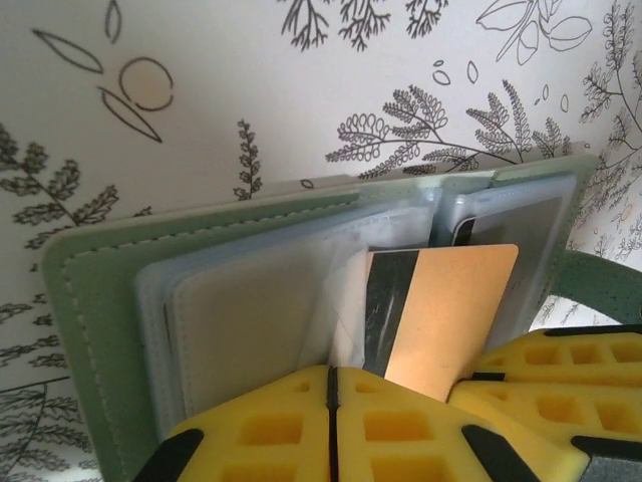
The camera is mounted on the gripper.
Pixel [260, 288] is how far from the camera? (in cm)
About 7.4 centimetres.
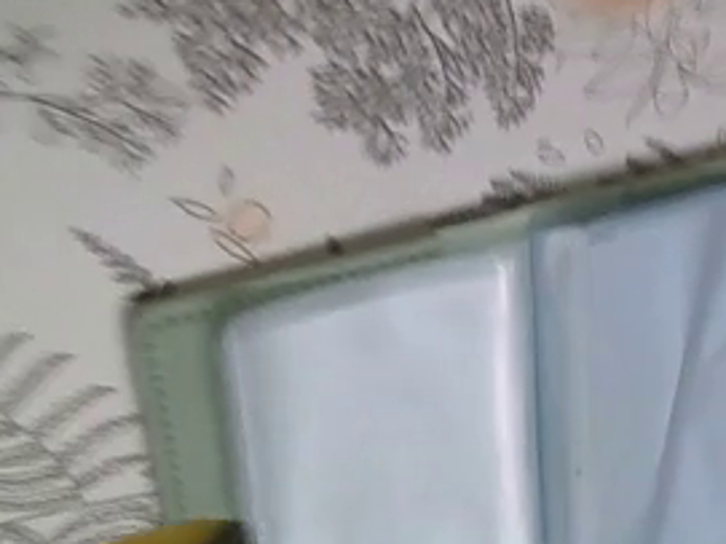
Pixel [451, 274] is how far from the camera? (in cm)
About 20.3 centimetres.
